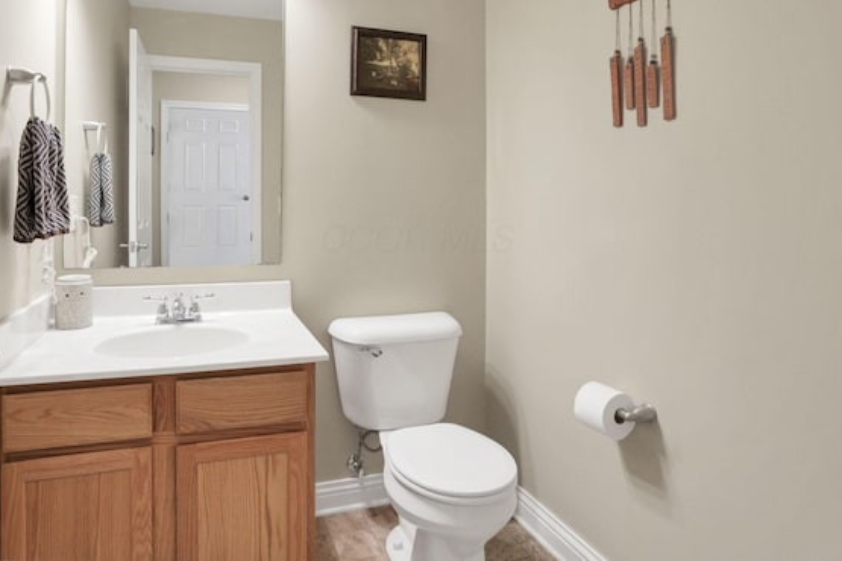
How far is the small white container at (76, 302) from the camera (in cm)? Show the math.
Opposite edges: (73, 273), (73, 329)
Actual span ≈ 17.2 cm
Span in pixels = 329 − 273 = 56 px
Focal length ≈ 600 px
Distance = focal length × actual span / span in pixels = 600 × 17.2 / 56 = 184.3 cm
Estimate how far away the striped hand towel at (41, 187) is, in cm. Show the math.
Opposite edges: (36, 115), (36, 240)
Actual span ≈ 32.1 cm
Span in pixels = 240 − 115 = 125 px
Distance = focal length × actual span / span in pixels = 600 × 32.1 / 125 = 154.1 cm
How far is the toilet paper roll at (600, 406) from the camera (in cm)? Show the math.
Opposite edges: (576, 392), (635, 426)
Actual span ≈ 18.1 cm
Span in pixels = √((635 − 576)² + (426 − 392)²) = 68 px
Distance = focal length × actual span / span in pixels = 600 × 18.1 / 68 = 159.7 cm
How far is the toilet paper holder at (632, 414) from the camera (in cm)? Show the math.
Opposite edges: (613, 415), (657, 414)
Actual span ≈ 11.8 cm
Span in pixels = √((657 − 613)² + (415 − 414)²) = 44 px
Distance = focal length × actual span / span in pixels = 600 × 11.8 / 44 = 160.9 cm
